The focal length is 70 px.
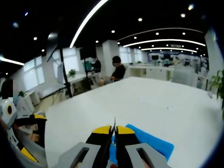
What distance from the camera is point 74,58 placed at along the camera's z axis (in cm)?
318.6

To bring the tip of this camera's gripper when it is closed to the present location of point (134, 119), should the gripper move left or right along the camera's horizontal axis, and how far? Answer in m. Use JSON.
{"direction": "right", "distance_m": 0.096}

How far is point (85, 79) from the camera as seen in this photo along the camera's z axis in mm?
1894

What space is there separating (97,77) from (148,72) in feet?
5.710

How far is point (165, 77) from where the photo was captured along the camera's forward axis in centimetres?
190.9

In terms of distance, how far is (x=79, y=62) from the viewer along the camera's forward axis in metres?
3.372

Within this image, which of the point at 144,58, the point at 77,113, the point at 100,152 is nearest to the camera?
the point at 100,152

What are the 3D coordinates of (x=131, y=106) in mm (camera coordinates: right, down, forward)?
(105, 100, 406)

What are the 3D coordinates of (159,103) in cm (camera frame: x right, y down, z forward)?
(28.1, 8.9, 37.6)

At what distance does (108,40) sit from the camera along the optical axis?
9.681 ft

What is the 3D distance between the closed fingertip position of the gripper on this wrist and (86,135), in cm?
20.5

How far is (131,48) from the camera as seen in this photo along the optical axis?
183.07 inches

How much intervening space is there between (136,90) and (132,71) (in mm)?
2609

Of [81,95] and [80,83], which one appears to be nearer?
[81,95]

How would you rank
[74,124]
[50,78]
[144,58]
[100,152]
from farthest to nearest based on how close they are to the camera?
[144,58], [50,78], [74,124], [100,152]

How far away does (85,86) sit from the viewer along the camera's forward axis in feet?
7.732

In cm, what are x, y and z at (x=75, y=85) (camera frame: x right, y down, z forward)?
(-127.1, -11.7, 230.7)

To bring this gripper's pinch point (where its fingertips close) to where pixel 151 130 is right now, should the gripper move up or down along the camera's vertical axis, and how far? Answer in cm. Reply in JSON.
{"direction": "down", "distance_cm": 9.9}

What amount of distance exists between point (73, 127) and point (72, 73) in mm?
2754

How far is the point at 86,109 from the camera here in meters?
0.431

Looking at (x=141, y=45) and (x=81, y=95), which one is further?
(x=141, y=45)

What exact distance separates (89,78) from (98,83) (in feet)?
0.997

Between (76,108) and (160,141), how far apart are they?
0.483 m

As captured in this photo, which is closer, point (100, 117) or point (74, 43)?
point (100, 117)

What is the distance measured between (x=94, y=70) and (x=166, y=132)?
2219 mm

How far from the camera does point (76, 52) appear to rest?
3169 mm

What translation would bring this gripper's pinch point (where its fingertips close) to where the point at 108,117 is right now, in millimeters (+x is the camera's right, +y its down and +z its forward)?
(-27, 78, 221)
